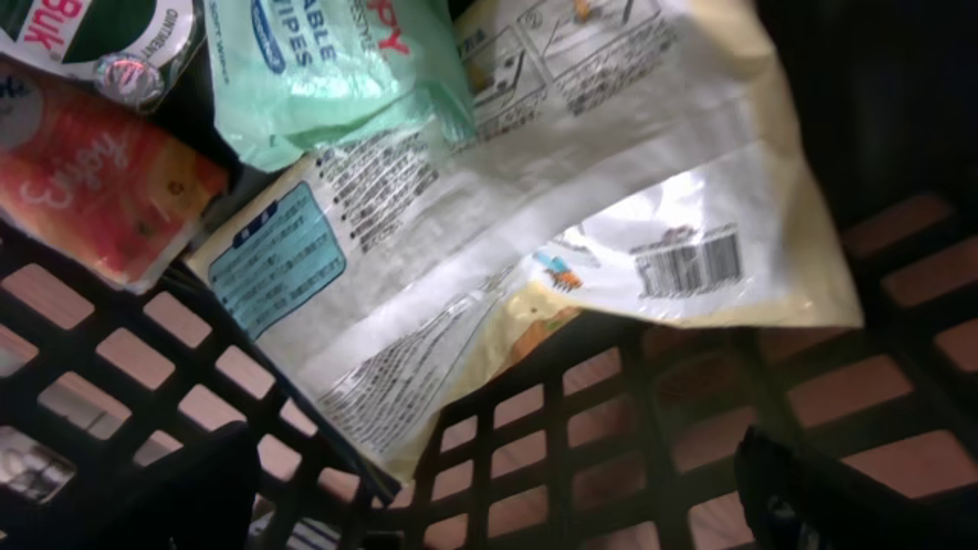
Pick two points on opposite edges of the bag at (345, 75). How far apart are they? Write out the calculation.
True size ≈ 6.2 cm
Edge pixels: (214, 88), (459, 65)
Apparent size = √((459 - 214)² + (88 - 65)²) = 246 px
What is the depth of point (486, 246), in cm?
13.0
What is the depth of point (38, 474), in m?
0.153
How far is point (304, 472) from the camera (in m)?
0.213
